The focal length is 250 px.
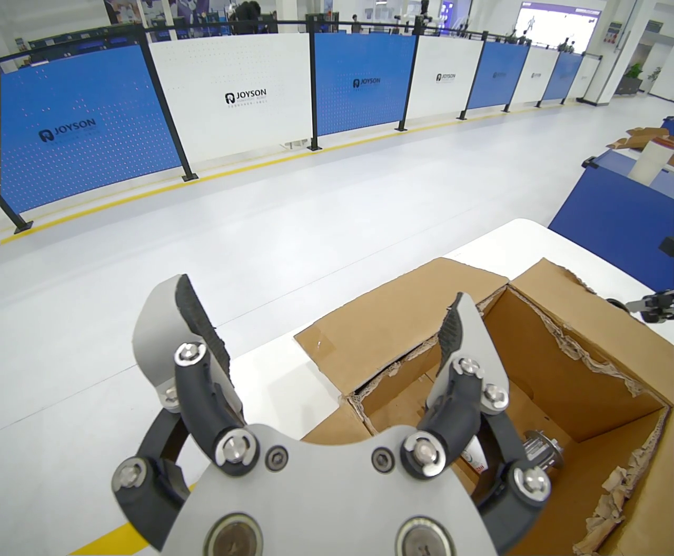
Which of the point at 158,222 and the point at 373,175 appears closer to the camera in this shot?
the point at 158,222

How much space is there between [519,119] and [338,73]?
3.543 m

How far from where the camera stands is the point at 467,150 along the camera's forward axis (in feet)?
9.827

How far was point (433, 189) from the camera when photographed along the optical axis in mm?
2289

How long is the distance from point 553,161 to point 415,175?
1939 millimetres

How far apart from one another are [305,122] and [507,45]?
11.839ft

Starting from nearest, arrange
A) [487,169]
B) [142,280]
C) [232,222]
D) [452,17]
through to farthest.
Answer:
[142,280] < [232,222] < [487,169] < [452,17]

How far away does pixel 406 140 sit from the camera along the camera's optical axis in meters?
3.157

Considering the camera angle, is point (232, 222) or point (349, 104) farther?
point (349, 104)

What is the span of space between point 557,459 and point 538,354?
0.152m

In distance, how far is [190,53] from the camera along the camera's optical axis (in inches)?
72.30

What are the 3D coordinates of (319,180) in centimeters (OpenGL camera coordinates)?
(-7.4, 96.3, -236.7)

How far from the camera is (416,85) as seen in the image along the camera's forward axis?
319.7 centimetres

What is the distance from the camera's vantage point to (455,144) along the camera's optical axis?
3137mm

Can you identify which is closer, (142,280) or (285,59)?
(142,280)

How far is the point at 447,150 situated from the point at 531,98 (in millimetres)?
3424

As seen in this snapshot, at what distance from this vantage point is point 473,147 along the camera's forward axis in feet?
10.048

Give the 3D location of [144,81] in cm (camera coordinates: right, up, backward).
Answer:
(-139.8, 154.2, -178.8)

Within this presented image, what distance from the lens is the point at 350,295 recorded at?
143.8 centimetres

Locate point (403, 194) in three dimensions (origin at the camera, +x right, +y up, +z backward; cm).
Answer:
(67.5, 79.1, -222.8)

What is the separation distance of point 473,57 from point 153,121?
13.929 feet

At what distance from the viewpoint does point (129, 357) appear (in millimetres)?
1152

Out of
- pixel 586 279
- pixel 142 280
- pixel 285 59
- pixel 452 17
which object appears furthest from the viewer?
pixel 452 17
